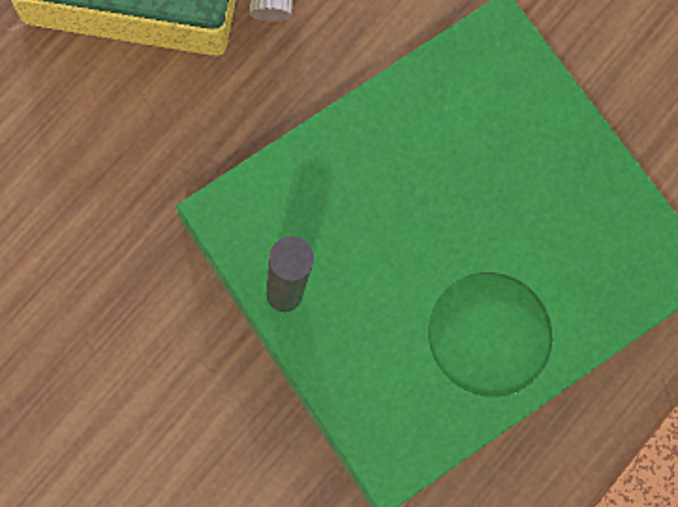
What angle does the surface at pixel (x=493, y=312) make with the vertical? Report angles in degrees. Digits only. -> 90
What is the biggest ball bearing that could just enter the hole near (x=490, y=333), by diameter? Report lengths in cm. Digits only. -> 3.1
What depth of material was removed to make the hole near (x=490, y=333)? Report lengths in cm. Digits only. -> 0.4
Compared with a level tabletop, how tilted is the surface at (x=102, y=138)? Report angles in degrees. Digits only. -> 0
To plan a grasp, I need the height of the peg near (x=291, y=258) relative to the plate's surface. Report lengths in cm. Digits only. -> 6.1
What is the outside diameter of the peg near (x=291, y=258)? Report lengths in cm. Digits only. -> 0.9
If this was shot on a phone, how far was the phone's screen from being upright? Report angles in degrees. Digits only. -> 80
